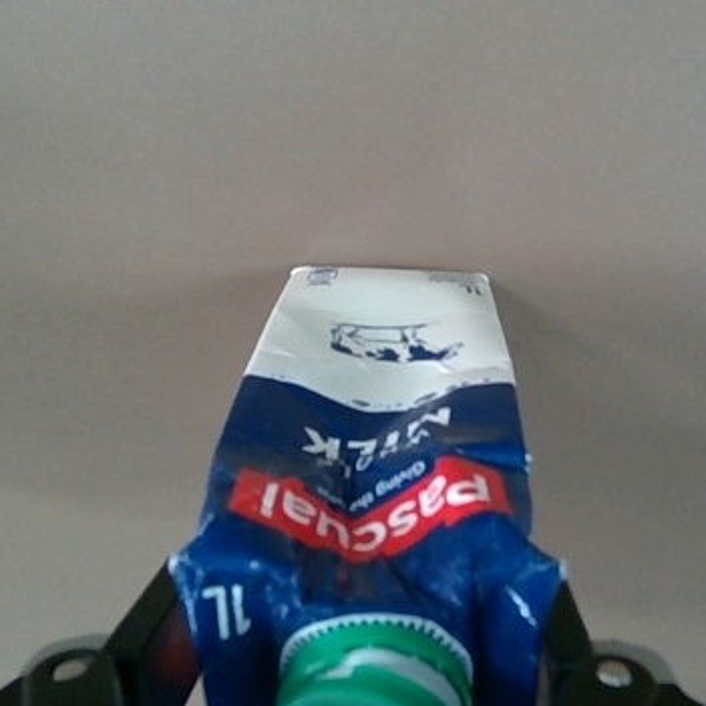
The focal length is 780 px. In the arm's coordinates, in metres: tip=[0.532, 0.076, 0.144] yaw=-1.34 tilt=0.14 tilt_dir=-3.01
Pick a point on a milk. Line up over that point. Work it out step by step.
Milk: at (369, 491)
Where the gripper would land: (370, 596)
Error right in the image ≈ 0.001 m
Error up in the image ≈ 0.025 m
Image right, in the arm's axes = (cos(yaw), sin(yaw)) = (cos(-1.34), sin(-1.34)) = (0.229, -0.973)
Image up, in the arm's axes = (-sin(yaw), cos(yaw)) = (0.973, 0.229)
Move = error right × image right + error up × image up = 0.001 × (0.229, -0.973) + 0.025 × (0.973, 0.229) = (0.025, 0.005) m
Target = tip + move = (0.532, 0.076) + (0.025, 0.005) = (0.557, 0.081) m
Distance to move = √(0.025² + 0.005²) = 0.025 m
Lined up before moving (within 0.02 m)? 0.025 ≥ 0.02, so no
